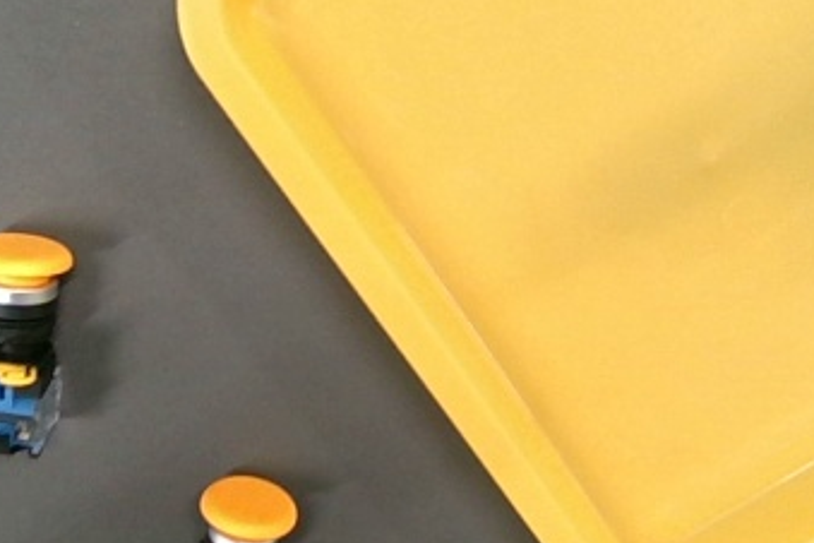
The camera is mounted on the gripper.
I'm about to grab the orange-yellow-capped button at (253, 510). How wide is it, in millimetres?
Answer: 38 mm
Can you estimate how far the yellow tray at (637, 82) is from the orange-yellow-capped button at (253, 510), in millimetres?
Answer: 214 mm
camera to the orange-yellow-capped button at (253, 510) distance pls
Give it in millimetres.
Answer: 370 mm
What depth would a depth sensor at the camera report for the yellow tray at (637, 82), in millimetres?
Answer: 330 mm
